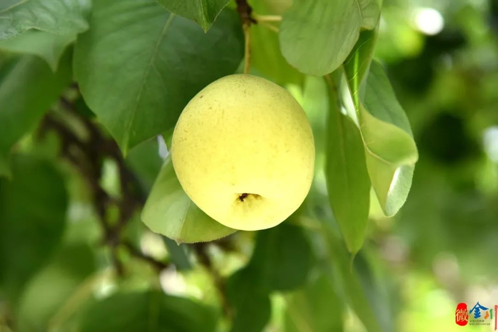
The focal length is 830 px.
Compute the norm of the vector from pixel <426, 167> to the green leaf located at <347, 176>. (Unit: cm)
63.3 cm
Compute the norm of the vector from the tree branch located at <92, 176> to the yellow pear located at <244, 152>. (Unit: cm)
39.9 cm
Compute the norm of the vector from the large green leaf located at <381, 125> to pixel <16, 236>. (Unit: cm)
40.4 cm
